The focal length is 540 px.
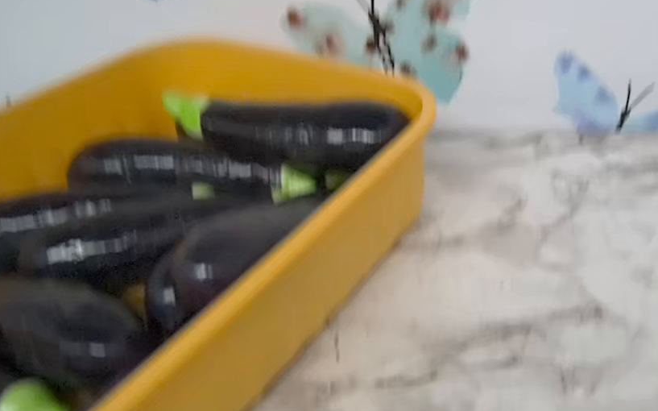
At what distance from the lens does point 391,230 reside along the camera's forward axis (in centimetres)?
30.3

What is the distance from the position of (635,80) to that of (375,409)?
0.318 m

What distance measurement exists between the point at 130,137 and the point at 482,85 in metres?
0.253

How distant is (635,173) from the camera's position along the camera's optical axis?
1.162 ft

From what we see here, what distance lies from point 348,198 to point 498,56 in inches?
9.06

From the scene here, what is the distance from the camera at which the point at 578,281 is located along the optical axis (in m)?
0.277

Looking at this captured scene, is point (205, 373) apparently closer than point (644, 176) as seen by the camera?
Yes

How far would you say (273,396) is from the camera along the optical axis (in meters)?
0.255

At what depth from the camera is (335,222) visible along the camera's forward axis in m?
0.239

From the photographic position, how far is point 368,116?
0.324 metres

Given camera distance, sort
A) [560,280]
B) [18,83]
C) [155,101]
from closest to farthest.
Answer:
[560,280] → [155,101] → [18,83]

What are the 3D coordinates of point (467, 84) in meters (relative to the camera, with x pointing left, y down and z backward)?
(-0.111, -0.088, -0.430)

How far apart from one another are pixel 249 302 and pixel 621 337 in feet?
0.582

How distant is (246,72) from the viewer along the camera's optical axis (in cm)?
42.3

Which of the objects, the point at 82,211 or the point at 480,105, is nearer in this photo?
the point at 82,211

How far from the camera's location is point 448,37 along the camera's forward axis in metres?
0.418

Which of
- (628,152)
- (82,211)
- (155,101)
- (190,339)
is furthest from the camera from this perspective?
(155,101)

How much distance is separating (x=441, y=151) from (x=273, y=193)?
0.494 ft

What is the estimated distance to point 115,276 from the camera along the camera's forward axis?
31.2cm

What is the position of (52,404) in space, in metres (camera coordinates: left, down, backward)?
(0.115, 0.081, -0.254)

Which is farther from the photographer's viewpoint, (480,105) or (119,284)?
(480,105)

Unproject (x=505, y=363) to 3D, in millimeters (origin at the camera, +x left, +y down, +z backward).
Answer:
(-84, 70, -242)

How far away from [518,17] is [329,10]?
139 millimetres
